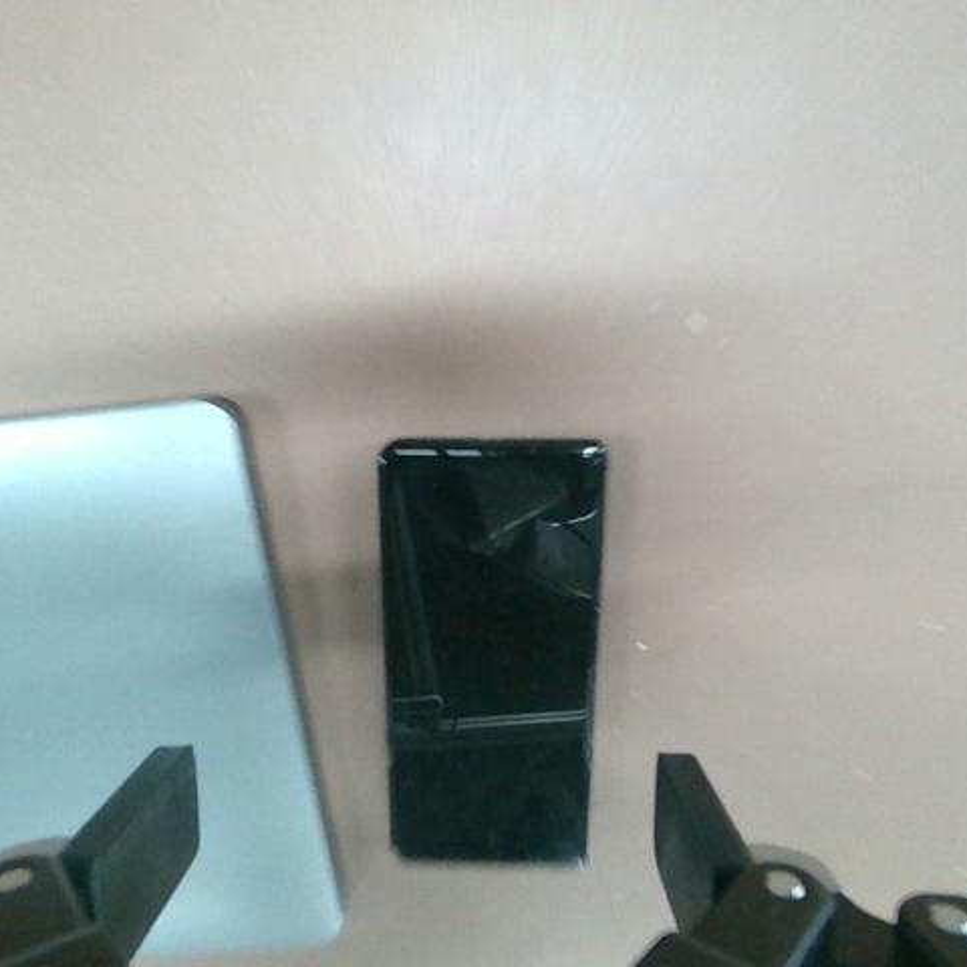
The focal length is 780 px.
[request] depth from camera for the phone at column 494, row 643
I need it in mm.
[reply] 252 millimeters
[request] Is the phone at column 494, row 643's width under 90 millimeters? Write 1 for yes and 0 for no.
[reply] 1
